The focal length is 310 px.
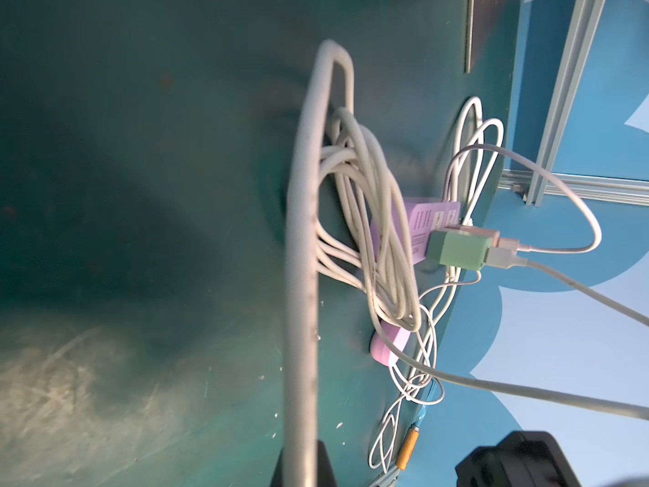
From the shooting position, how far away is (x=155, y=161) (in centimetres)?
9.8

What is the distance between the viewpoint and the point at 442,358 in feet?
2.444

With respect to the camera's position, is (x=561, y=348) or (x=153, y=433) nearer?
(x=153, y=433)

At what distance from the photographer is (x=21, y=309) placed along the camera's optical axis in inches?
2.94

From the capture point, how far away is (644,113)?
588mm

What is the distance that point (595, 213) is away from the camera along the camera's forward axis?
736 mm

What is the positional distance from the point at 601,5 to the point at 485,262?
0.377 m

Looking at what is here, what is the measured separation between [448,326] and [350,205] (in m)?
0.665

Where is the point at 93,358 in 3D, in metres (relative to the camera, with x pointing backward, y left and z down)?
(-0.092, 0.076, 0.035)

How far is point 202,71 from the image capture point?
10.5 cm

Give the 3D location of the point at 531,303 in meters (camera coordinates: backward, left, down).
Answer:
(-0.725, -0.466, 0.130)

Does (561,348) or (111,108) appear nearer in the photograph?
(111,108)

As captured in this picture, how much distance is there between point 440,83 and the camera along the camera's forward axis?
0.296 metres

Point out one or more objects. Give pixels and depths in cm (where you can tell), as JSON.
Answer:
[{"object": "thick white charging cable", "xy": [300, 262]}, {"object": "lilac power strip", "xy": [432, 216], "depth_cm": 27.6}]

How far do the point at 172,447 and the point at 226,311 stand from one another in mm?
62

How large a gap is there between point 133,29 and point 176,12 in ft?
0.050

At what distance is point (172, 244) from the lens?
0.353ft

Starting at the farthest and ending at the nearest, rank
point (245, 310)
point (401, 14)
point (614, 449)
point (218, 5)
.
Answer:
1. point (614, 449)
2. point (401, 14)
3. point (245, 310)
4. point (218, 5)
